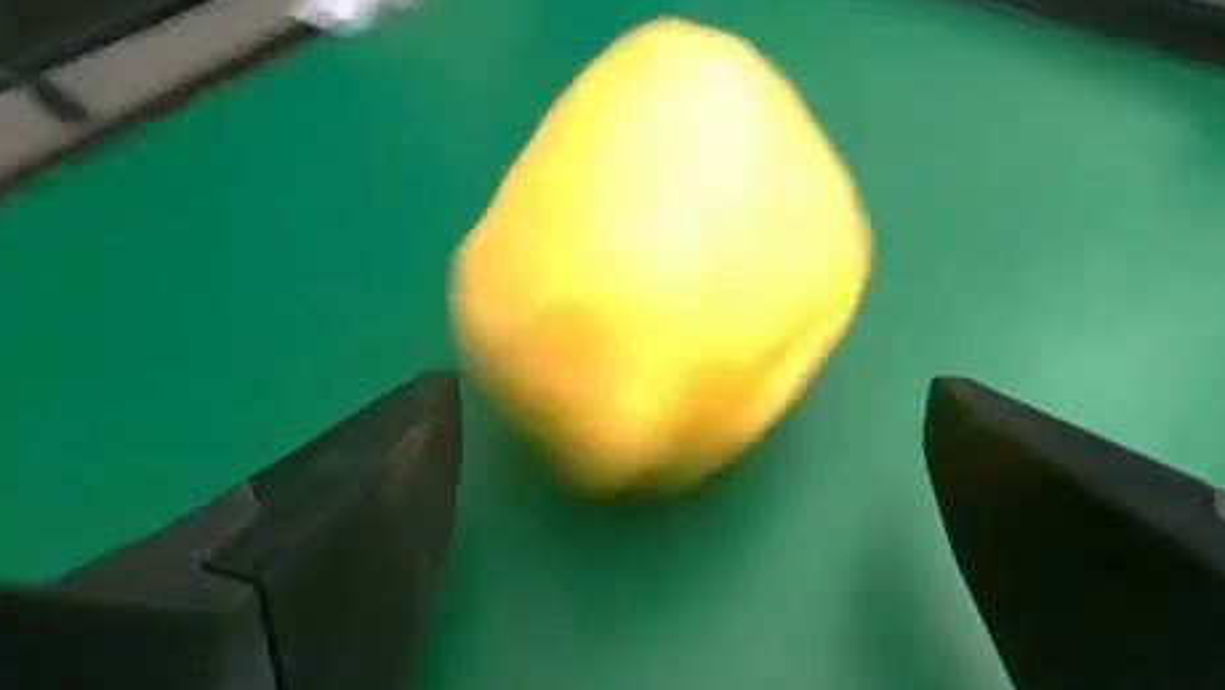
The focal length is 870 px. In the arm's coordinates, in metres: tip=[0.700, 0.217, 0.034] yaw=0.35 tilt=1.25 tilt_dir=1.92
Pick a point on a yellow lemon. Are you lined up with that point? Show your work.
Yellow lemon: at (659, 275)
Where the gripper would land if lowered straight down: (703, 411)
Offset right in the picture: about -0.007 m
Offset up in the picture: about 0.002 m
Picture right, in the arm's axes = (cos(yaw), sin(yaw)) = (cos(0.35), sin(0.35)) = (0.939, 0.343)
Picture up, in the arm's axes = (-sin(yaw), cos(yaw)) = (-0.343, 0.939)
Move = offset right * picture right + offset up * picture up = -0.007 * (0.939, 0.343) + 0.002 * (-0.343, 0.939) = (-0.007, -0.001) m
New position = tip + move = (0.700, 0.217) + (-0.007, -0.001) = (0.693, 0.216) m
Length of the move = sqrt((-0.007)^2 + (-0.001)^2) = 0.007 m
Lined up (within 0.02 m)? 0.007 < 0.02, so yes
